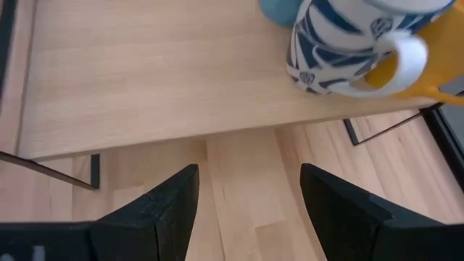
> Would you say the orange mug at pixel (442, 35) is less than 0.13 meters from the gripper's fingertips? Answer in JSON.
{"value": false}
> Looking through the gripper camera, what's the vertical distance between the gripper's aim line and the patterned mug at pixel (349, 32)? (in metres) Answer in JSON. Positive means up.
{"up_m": 0.063}
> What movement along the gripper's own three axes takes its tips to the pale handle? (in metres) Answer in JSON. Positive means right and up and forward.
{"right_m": 0.089, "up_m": 0.058, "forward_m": 0.052}
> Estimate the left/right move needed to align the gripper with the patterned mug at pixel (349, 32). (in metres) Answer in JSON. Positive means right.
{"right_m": 0.066}
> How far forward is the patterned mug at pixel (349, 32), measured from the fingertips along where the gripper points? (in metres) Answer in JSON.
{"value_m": 0.067}
